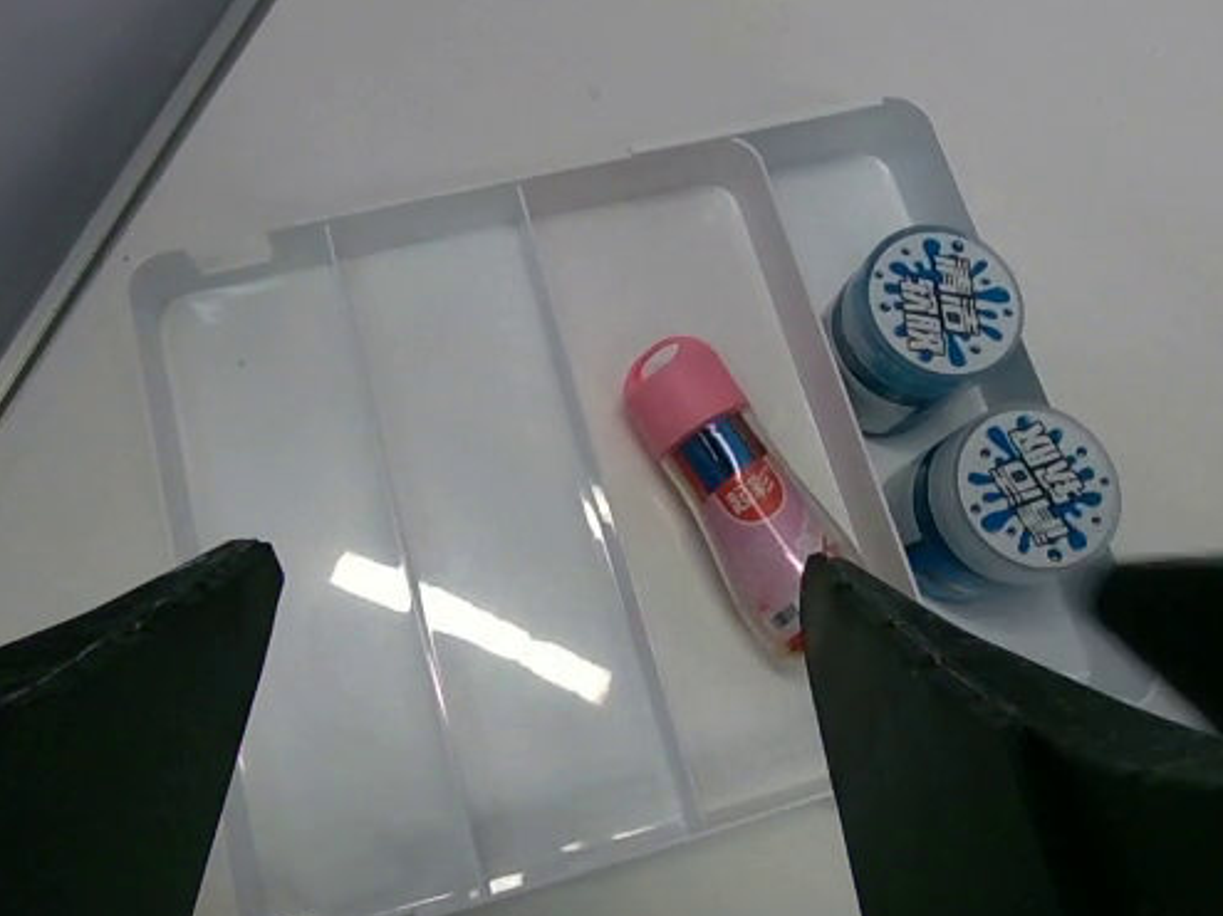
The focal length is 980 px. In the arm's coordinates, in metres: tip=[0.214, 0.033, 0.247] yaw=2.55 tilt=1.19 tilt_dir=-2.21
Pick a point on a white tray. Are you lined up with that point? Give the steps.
White tray: at (518, 694)
Where the gripper would land, going straight down: (492, 692)
Error right in the picture ≈ 0.010 m
Error up in the picture ≈ -0.001 m
Picture right, in the arm's axes = (cos(yaw), sin(yaw)) = (cos(2.55), sin(2.55)) = (-0.830, 0.558)
Picture up, in the arm's axes = (-sin(yaw), cos(yaw)) = (-0.558, -0.830)
Move = error right * picture right + error up * picture up = 0.010 * (-0.830, 0.558) + (-0.001) * (-0.558, -0.830) = (-0.008, 0.006) m
Goal = tip + move = (0.214, 0.033) + (-0.008, 0.006) = (0.206, 0.039) m
Length of the move = sqrt((-0.008)^2 + 0.006^2) = 0.010 m
Lined up (within 0.02 m)? 0.010 < 0.02, so yes
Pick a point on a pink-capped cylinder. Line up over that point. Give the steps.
Pink-capped cylinder: at (761, 521)
Where the gripper would land, going straight down: (492, 692)
Error right in the picture ≈ 0.097 m
Error up in the picture ≈ 0.060 m
Picture right, in the arm's axes = (cos(yaw), sin(yaw)) = (cos(2.55), sin(2.55)) = (-0.830, 0.558)
Picture up, in the arm's axes = (-sin(yaw), cos(yaw)) = (-0.558, -0.830)
Move = error right * picture right + error up * picture up = 0.097 * (-0.830, 0.558) + 0.060 * (-0.558, -0.830) = (-0.114, 0.004) m
Goal = tip + move = (0.214, 0.033) + (-0.114, 0.004) = (0.100, 0.037) m
Length of the move = sqrt((-0.114)^2 + 0.004^2) = 0.114 m
Lined up before the move (within 0.02 m)? 0.114 >= 0.02, so no
